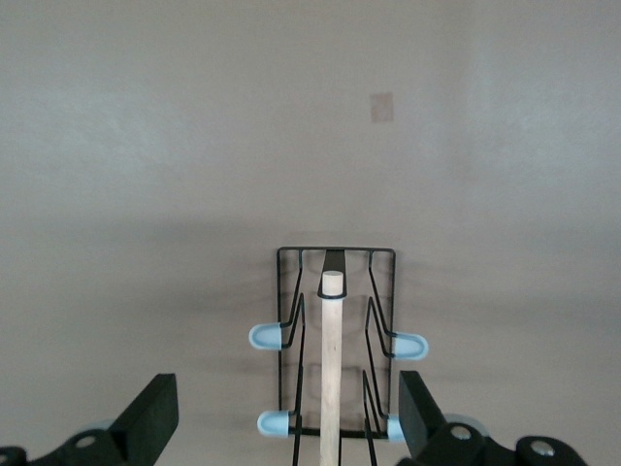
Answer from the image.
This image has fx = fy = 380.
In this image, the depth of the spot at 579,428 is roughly 0.433 metres.
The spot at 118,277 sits 0.448 metres from the camera.
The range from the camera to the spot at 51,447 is 0.492 metres.
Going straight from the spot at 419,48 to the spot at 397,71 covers 0.032 metres.
